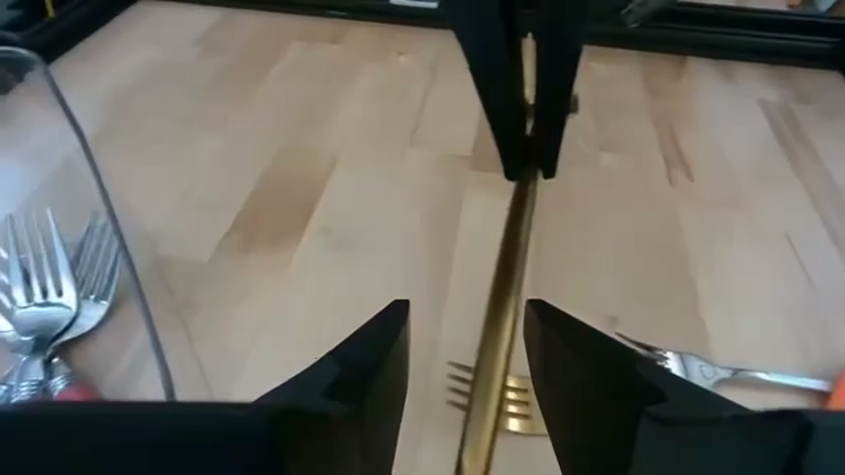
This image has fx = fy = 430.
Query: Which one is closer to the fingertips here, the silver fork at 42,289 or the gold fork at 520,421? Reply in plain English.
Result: It's the gold fork that's closer.
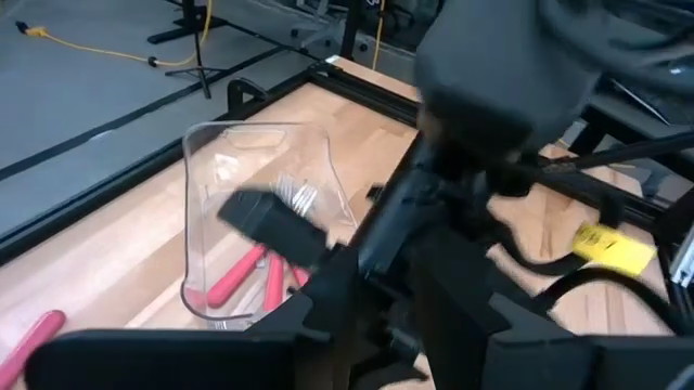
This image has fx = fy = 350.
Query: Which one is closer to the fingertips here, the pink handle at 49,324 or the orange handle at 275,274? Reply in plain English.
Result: It's the orange handle that's closer.
